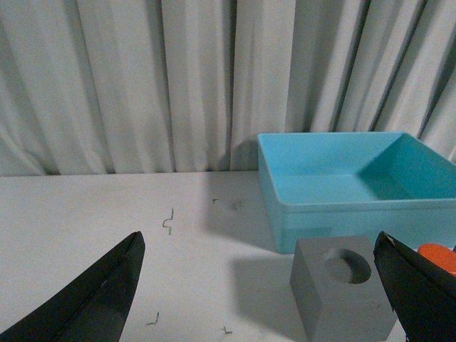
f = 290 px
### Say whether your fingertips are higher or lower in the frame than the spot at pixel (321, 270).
higher

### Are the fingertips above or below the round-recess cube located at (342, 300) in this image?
above

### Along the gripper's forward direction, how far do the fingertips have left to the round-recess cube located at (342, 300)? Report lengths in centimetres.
9.8 centimetres

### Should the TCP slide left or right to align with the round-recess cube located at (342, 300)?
right

